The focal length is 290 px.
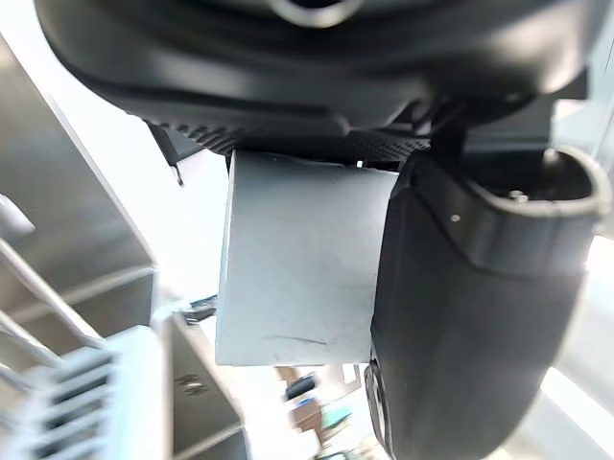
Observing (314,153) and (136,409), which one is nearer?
(314,153)

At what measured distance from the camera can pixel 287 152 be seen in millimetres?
76

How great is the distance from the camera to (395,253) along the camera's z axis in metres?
0.063

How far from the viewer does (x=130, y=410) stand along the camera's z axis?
18.1 cm

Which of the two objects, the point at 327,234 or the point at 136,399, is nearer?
the point at 327,234

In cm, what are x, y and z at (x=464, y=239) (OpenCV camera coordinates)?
(2.2, -0.1, 4.5)

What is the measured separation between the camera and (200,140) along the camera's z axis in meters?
0.070

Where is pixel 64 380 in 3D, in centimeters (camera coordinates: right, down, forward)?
(-18.1, 9.7, 19.8)

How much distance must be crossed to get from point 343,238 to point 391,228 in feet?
0.063

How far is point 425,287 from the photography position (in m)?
0.054

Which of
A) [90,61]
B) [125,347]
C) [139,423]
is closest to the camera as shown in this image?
[90,61]

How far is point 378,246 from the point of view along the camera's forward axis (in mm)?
81

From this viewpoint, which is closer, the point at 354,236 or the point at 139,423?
the point at 354,236

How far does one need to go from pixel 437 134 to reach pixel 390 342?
0.150 feet

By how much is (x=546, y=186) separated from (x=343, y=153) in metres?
0.044

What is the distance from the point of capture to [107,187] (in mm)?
282

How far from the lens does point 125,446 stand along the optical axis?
0.163 m

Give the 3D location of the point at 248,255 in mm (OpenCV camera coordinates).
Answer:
(-20, 3, 77)

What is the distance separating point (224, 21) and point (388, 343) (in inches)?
2.66

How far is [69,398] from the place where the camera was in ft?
0.616

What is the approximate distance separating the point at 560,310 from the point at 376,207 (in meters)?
0.047

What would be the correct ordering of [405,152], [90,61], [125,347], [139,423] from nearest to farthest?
1. [90,61]
2. [405,152]
3. [139,423]
4. [125,347]
